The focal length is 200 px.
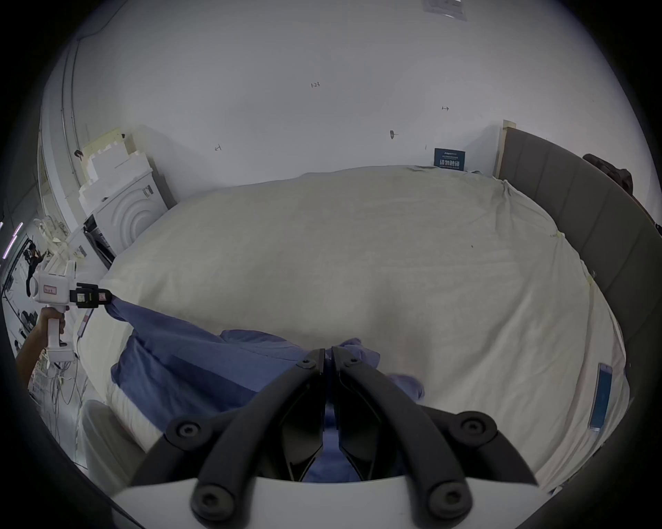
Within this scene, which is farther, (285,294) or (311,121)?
(311,121)

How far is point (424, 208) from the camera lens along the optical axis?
20.89 inches

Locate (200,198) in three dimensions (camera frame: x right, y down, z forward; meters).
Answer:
(-0.804, -0.408, 0.990)

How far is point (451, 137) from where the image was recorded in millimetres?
727

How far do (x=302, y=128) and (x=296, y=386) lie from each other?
3.497ft

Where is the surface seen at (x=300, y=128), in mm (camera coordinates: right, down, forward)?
(-155, -687, 829)

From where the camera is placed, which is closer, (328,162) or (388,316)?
(388,316)

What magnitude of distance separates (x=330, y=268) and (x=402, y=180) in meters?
0.536

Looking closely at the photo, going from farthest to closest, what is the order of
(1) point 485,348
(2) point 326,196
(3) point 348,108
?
(3) point 348,108 > (2) point 326,196 > (1) point 485,348

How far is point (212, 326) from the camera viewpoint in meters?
0.339

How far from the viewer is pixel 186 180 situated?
108.7 centimetres

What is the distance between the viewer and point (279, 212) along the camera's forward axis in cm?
64.0

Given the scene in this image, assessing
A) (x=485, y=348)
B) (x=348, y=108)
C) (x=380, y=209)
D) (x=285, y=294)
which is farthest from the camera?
(x=348, y=108)

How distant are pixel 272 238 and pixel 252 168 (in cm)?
75.3

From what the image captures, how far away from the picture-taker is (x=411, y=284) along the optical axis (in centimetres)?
35.4

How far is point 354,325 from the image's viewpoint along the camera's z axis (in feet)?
1.034

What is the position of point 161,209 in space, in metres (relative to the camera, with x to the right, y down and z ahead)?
(-1.260, -0.414, 1.063)

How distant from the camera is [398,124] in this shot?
748 millimetres

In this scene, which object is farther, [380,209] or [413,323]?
[380,209]

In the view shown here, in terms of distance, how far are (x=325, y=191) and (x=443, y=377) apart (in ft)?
2.249

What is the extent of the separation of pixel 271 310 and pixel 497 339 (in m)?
0.414

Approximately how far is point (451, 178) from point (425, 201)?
293 mm

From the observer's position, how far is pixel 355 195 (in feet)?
2.132
